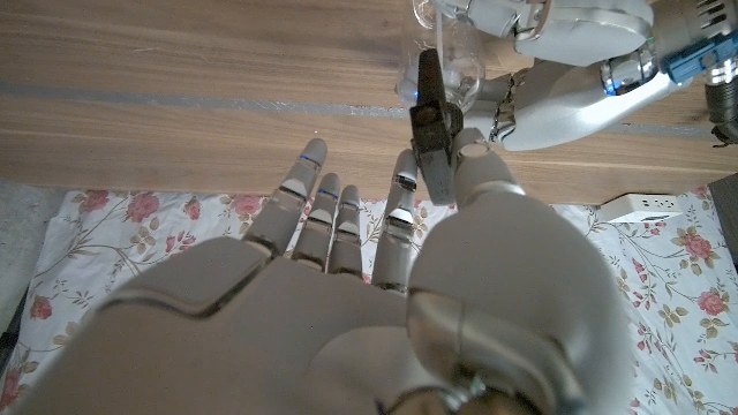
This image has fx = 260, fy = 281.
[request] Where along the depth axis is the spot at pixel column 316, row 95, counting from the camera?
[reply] about 32.8 cm
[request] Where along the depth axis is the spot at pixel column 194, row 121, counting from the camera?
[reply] about 36.1 cm
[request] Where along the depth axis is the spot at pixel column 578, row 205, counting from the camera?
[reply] about 67.8 cm
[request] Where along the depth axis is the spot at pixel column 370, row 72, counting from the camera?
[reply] about 30.0 cm
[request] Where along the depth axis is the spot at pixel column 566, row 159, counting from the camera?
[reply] about 48.4 cm
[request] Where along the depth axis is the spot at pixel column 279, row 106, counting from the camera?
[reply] about 34.3 cm
